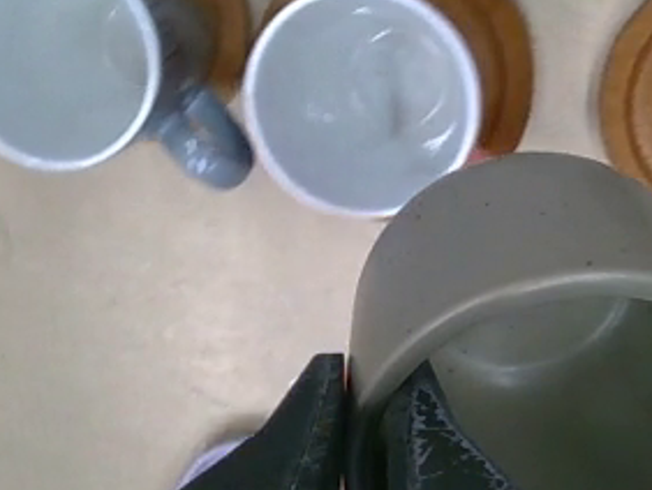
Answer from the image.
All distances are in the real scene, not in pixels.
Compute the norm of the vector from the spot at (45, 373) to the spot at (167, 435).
Around 6.2 centimeters
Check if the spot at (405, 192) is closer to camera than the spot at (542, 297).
No
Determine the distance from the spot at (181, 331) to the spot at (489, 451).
Around 25.3 centimeters
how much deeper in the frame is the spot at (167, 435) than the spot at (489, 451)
Around 25.1 centimeters
